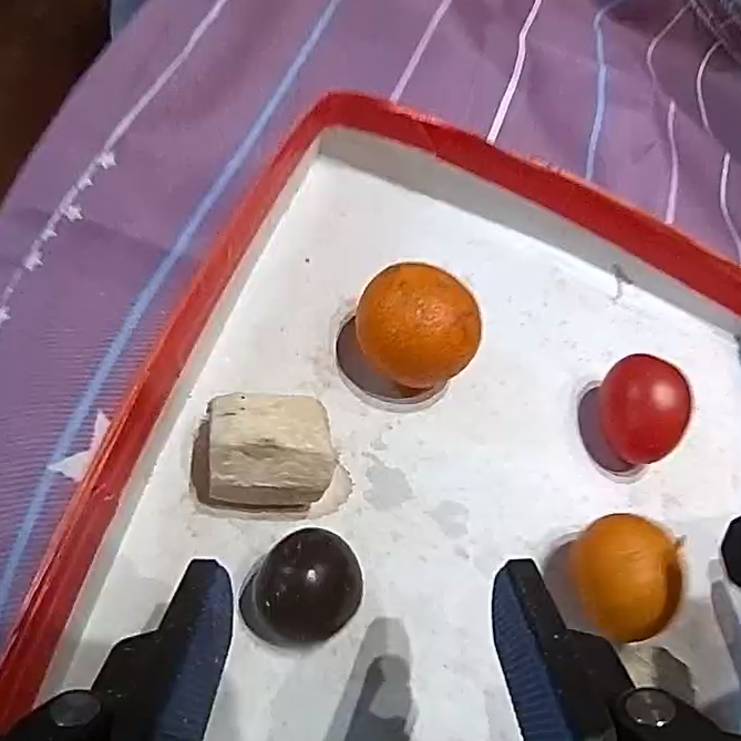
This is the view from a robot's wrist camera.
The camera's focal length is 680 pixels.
Q: If y increases upward from the bottom of the image, is the y of the red round tomato-like fruit at (646, 400) minus the y of the smaller orange fruit at (621, 561) negative or positive?
A: positive
Q: If you rotated this photo by 180 degrees, would the smaller orange fruit at (621, 561) be the higher of the two, compared with the red round tomato-like fruit at (646, 400)?
A: yes
Q: In the picture, is moving to the red round tomato-like fruit at (646, 400) from the centre a move towards or away from the left edge?
A: away from
Q: Were this image turned on its side counterclockwise, would the dark brown round fruit at (308, 580) be shown below or above the smaller orange fruit at (621, 561)?
A: below
Q: If this photo were rotated a quarter turn counterclockwise, would the red round tomato-like fruit at (646, 400) end up above or below the dark brown round fruit at (308, 580)?
A: above
